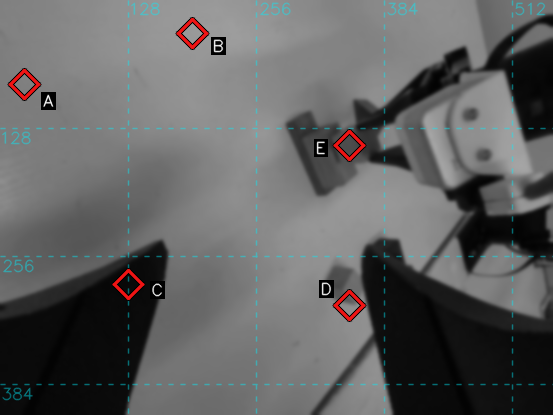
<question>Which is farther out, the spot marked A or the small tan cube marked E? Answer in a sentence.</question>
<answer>Ranking the spot marked A and the small tan cube marked E by depth, the farther comes out as the small tan cube marked E.</answer>
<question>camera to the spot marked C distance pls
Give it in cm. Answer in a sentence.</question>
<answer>The distance from the camera to the spot marked C comes out to 11 centimeters.</answer>
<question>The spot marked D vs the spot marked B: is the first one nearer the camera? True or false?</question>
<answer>false</answer>
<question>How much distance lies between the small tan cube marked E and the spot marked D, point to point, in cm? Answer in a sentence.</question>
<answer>The distance separating the small tan cube marked E and the spot marked D is roughly 21 centimeters.</answer>
